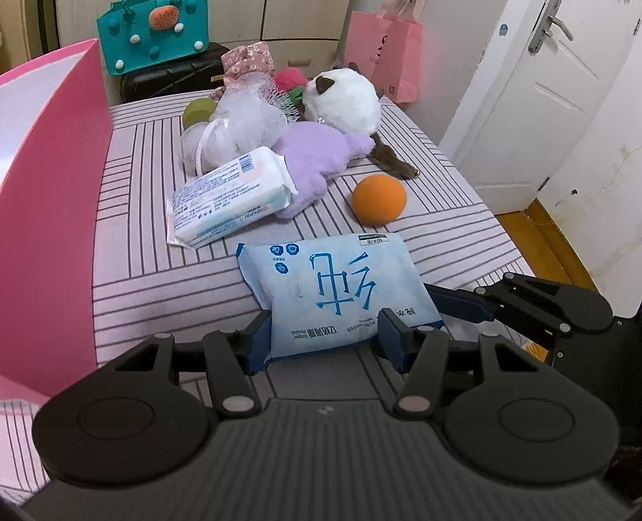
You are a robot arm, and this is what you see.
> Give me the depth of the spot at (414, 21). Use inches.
I'd estimate 24.4 inches.
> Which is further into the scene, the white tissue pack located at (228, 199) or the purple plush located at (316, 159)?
The purple plush lies farther out.
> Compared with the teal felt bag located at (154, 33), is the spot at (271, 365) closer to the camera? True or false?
true
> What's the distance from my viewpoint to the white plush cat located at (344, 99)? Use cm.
About 24.5 centimeters from the camera.
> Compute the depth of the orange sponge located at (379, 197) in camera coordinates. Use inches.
I'd estimate 8.3 inches.
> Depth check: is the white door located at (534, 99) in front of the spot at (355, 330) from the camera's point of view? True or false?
false
